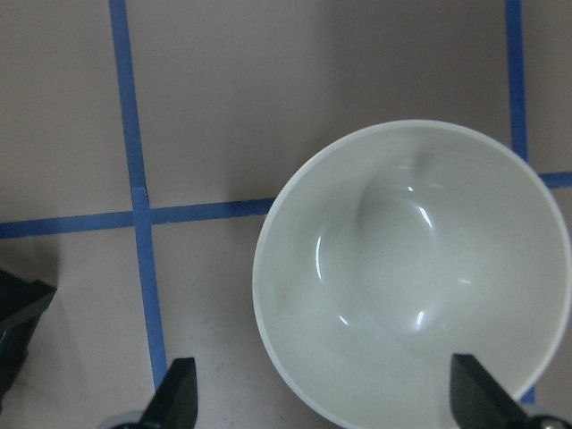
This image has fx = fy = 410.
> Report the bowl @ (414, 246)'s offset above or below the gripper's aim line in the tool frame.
up: 27 mm
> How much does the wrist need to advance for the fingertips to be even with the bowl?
around 106 mm
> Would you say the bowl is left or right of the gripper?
right
